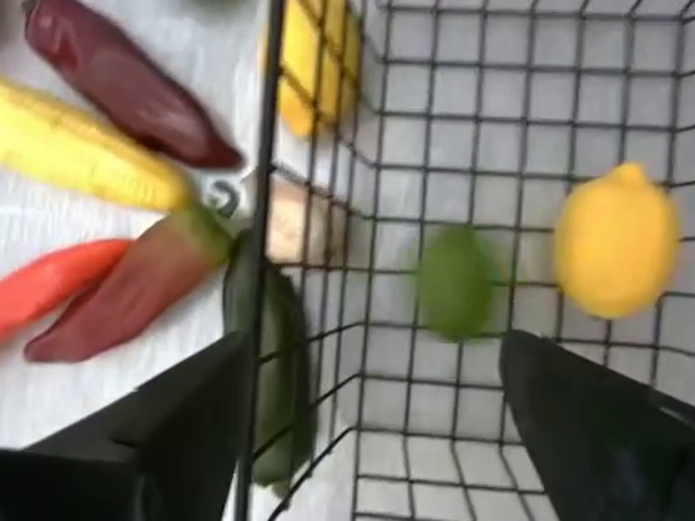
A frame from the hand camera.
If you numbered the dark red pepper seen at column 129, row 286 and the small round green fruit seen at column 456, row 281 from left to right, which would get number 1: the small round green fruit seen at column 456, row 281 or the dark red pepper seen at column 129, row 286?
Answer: the dark red pepper
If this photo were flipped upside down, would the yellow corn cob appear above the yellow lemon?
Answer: no
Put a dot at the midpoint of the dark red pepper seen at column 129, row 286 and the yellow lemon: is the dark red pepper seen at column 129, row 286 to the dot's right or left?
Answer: left
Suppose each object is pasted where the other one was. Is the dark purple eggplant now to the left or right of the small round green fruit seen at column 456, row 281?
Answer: right
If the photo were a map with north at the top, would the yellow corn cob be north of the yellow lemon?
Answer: yes
